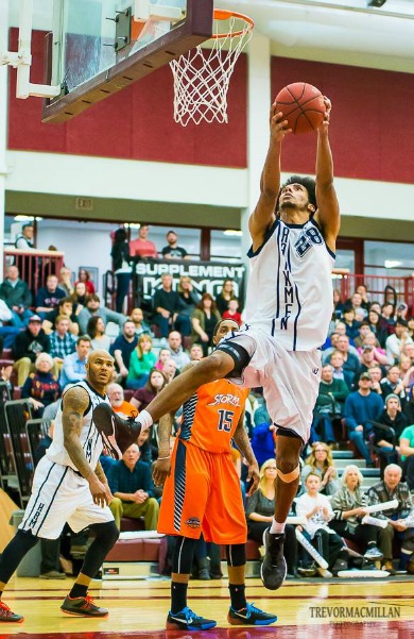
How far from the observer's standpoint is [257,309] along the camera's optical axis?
692 cm

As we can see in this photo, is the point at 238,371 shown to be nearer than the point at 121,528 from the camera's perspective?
Yes

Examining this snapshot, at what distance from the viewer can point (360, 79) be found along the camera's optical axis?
24.0 metres

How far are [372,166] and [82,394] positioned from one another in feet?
55.8

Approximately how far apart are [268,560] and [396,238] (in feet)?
67.3

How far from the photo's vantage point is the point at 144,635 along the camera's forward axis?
652 centimetres

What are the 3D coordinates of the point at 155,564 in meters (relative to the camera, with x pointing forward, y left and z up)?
(12.48, 0.60, -2.84)

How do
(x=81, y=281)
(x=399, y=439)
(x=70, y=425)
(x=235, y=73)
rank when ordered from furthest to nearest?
(x=235, y=73) > (x=81, y=281) > (x=399, y=439) > (x=70, y=425)

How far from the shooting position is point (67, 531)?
12445 mm

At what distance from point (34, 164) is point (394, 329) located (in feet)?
25.5

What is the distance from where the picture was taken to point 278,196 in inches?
274

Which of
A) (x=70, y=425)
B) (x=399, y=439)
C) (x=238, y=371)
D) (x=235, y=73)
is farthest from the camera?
(x=235, y=73)

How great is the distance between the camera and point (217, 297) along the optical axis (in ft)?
67.3

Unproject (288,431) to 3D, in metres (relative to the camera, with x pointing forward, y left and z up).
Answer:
(6.82, -0.52, -0.71)

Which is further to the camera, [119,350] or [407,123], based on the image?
[407,123]

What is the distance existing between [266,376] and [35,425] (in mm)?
7261

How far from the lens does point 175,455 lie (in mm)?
7719

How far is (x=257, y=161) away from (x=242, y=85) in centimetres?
165

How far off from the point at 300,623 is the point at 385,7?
16.3 metres

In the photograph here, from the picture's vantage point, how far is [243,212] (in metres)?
22.8

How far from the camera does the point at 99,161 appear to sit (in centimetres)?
2177

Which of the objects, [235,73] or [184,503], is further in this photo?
[235,73]

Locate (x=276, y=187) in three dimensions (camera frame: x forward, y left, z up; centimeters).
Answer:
(666, -43, 82)
